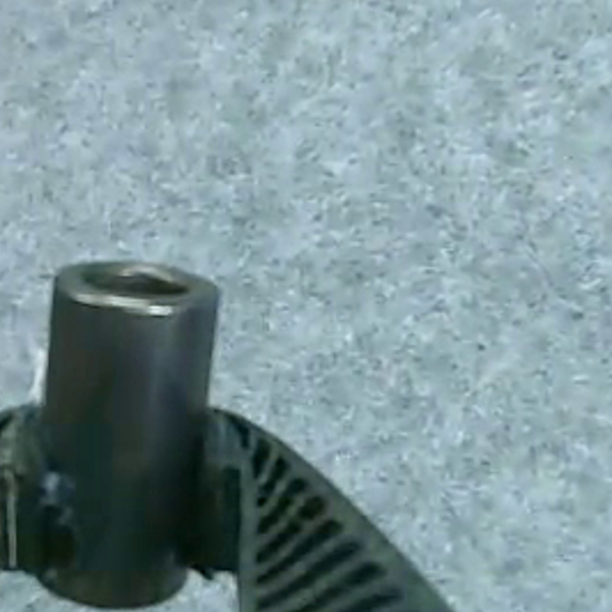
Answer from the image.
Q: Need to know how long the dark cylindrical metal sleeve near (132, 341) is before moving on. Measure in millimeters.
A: approximately 40 mm
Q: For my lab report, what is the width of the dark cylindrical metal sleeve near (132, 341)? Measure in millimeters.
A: approximately 19 mm
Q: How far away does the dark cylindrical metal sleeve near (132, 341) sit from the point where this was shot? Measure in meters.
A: approximately 0.114 m
